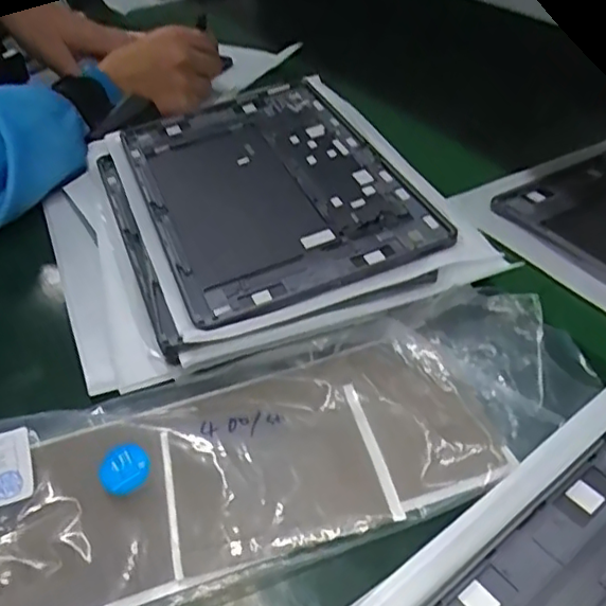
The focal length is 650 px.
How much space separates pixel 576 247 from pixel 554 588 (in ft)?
0.918

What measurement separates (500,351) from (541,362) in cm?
2.3

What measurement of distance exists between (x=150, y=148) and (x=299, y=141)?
4.67 inches

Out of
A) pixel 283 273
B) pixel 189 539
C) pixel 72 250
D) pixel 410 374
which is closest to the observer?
pixel 189 539

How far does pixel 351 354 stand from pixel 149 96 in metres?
0.335

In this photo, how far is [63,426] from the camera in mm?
358

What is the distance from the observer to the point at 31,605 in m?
0.290

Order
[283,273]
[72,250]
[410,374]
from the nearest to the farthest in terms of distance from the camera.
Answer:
[410,374], [283,273], [72,250]

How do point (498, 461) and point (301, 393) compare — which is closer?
point (498, 461)

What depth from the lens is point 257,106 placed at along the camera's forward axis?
0.545 metres

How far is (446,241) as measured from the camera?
39.0 centimetres

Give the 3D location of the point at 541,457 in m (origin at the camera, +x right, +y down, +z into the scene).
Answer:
(0.107, 0.069, 0.290)

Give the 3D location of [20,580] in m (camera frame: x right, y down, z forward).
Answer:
(-0.129, 0.126, 0.295)

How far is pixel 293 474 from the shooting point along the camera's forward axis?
0.314 m

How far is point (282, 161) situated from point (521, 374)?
0.774 feet

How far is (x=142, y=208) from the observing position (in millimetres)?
457

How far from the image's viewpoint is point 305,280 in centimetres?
38.2

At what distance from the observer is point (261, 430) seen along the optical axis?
334mm

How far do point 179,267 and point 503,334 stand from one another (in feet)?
0.647

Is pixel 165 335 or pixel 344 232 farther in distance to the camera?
pixel 344 232

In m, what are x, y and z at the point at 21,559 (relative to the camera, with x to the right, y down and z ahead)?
(-0.130, 0.118, 0.299)

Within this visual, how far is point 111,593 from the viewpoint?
28.9 cm

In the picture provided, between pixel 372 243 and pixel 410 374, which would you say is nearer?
pixel 410 374
